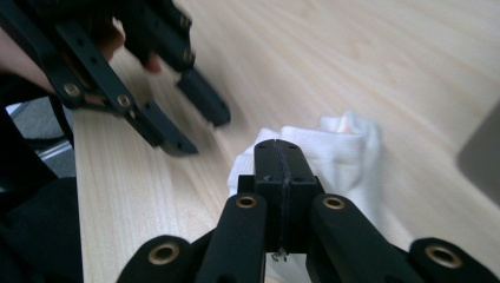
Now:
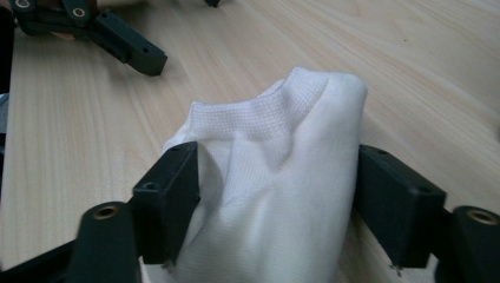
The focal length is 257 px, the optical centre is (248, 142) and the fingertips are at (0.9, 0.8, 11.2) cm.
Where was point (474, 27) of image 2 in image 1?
[446, 74]
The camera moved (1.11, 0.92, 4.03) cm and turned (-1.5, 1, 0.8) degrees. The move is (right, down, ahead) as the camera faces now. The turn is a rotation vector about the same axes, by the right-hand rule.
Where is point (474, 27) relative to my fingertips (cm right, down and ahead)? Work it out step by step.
Match in image 1: (446, 74)
Lens distortion: small
Corrected for the turn = (446, 74) rotated by (1.5, -1, -0.8) degrees = (439, 65)
Parallax in y = 65 − 27 = 38 px
Pixels from centre = 65 − 142 = -77 px
Depth = (focal length × move down − pixels from centre × move ahead) / parallax = (257 × 0.92 − (-77) × 4.03) / 38 = (236.44 − (-310.31)) / 38 = 546.75 / 38 = 14.4 cm
Right of the camera = (x − centre x) × depth / focal length = (474 − 248) × 14.4 / 257 = 12.7 cm
Down from the camera = (y − centre y) × depth / focal length = (27 − 142) × 14.4 / 257 = -6.4 cm
From the fingertips = (right, down, depth) − fingertips = (12.7, -6.4, 14.4) − (0.9, 0.8, 11.2) = (11.8, -7.2, 3.2) cm
Is that point where the fingertips would close? no
